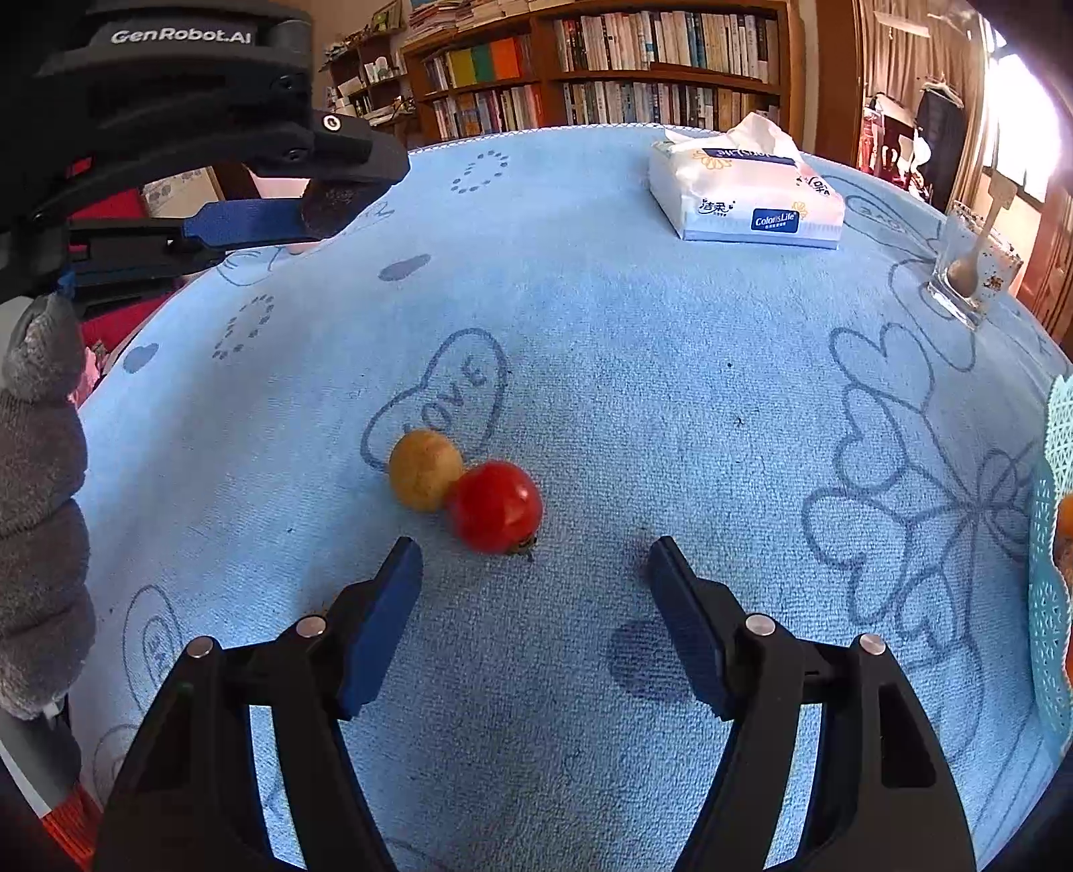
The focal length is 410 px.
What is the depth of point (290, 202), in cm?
11.4
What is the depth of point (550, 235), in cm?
24.3
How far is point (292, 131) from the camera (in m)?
0.061
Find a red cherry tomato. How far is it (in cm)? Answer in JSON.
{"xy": [497, 507], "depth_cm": 11.7}
